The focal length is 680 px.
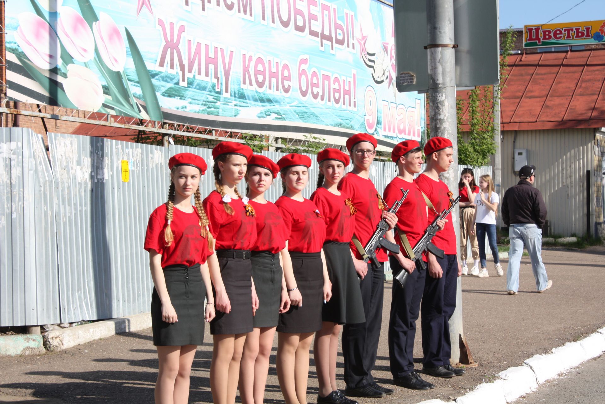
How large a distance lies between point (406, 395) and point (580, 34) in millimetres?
35819

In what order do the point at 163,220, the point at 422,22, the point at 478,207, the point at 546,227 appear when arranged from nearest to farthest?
1. the point at 163,220
2. the point at 422,22
3. the point at 478,207
4. the point at 546,227

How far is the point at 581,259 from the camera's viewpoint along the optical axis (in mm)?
17016

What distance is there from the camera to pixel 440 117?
6395mm

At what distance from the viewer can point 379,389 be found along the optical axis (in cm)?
533

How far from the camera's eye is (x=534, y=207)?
10.5 meters

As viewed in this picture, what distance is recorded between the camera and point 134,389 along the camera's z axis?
5.51 metres

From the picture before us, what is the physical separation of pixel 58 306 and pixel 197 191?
11.2 feet

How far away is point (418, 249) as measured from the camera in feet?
18.9

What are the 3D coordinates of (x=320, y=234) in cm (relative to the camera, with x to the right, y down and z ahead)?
(13, 23, 489)

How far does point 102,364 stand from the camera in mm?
6328

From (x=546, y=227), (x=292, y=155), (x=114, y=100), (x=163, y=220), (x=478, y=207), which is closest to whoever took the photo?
(x=163, y=220)

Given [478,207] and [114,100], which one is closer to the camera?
[114,100]

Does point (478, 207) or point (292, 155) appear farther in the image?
point (478, 207)

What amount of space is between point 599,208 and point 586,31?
17207 mm

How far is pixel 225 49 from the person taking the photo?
1137cm

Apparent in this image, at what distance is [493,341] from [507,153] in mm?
18005

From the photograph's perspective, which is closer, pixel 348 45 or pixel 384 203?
pixel 384 203

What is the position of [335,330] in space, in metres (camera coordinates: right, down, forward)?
(0.26, 0.99, 5.21)

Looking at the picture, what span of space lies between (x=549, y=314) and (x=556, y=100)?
17.5 m

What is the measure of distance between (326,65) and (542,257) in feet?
26.0

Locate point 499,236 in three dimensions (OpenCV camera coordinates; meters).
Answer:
(6.53, 1.13, 22.48)

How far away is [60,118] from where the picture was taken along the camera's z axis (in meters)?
8.16
